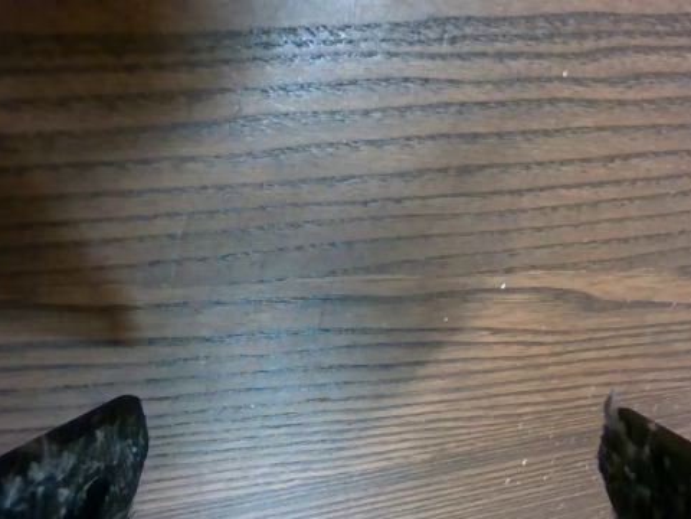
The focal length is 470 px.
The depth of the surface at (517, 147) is 11.5 cm.
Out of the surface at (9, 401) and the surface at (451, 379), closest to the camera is the surface at (9, 401).
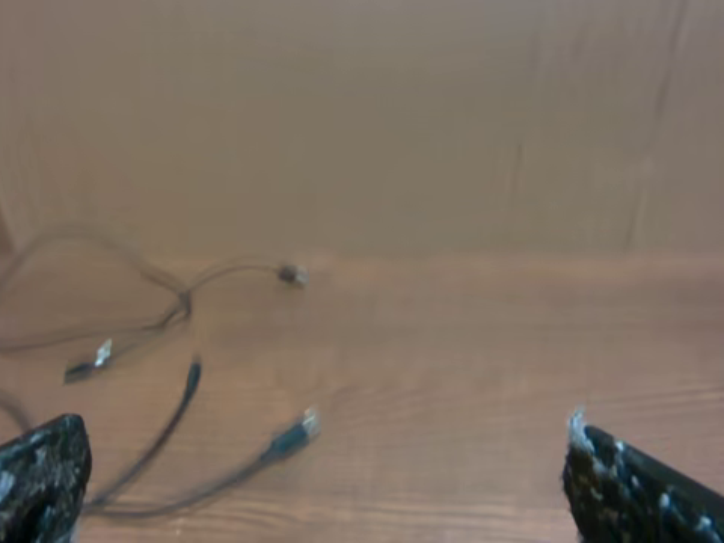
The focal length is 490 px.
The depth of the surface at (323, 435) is 35.2 cm.
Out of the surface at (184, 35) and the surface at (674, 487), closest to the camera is the surface at (674, 487).
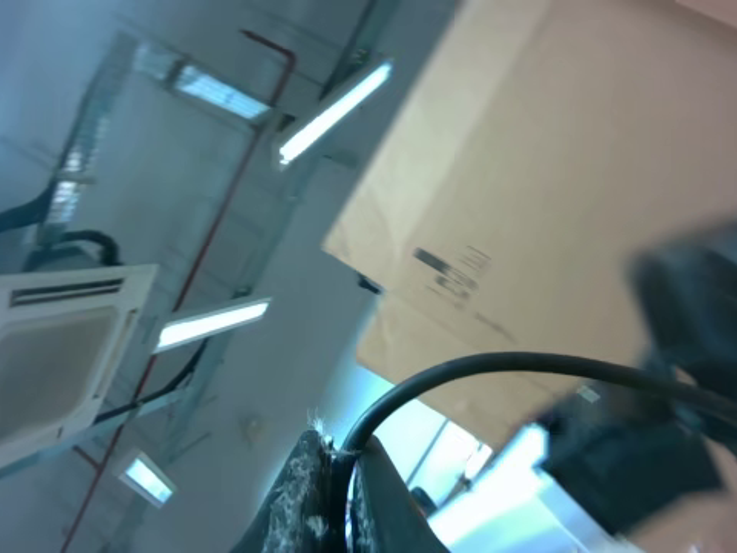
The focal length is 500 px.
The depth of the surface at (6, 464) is 205.4 cm.
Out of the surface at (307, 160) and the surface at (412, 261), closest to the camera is the surface at (412, 261).
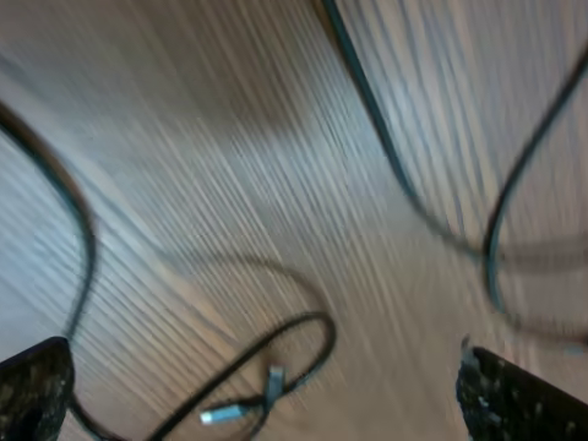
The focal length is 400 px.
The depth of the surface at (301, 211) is 19.8 cm.
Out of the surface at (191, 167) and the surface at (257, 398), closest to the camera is the surface at (191, 167).
